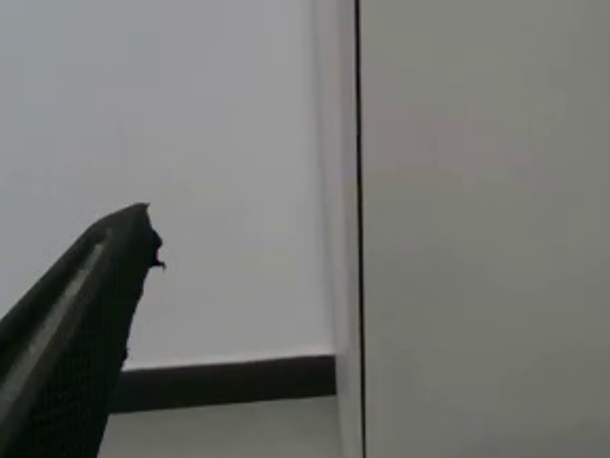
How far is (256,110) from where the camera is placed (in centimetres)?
65.7

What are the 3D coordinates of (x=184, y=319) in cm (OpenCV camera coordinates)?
(-13.1, 10.1, 77.3)

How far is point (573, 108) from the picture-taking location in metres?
0.397

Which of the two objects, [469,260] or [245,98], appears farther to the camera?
[245,98]

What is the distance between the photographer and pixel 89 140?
667 millimetres

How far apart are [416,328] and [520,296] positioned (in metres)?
0.077

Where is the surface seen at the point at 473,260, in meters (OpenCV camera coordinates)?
(0.114, 0.021, 0.453)

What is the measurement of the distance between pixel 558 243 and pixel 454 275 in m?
0.073

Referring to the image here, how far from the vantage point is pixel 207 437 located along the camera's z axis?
0.798 meters

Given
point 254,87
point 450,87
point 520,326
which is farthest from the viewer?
point 254,87

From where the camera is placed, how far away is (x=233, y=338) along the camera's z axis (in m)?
0.791

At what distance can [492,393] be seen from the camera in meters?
0.528

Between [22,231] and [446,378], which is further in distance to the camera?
[22,231]

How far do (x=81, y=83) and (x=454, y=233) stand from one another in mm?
384

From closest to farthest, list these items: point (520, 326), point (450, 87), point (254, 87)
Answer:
1. point (450, 87)
2. point (520, 326)
3. point (254, 87)

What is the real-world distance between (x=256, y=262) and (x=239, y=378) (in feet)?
0.519

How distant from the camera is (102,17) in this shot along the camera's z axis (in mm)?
615

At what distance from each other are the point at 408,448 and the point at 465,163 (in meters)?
0.262

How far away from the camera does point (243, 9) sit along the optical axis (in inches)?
24.19

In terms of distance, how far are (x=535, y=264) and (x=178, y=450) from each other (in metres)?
0.499

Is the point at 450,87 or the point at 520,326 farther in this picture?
the point at 520,326

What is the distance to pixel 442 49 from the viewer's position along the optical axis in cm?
37.2

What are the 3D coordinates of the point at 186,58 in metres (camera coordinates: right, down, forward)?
(-0.104, -0.154, 0.632)
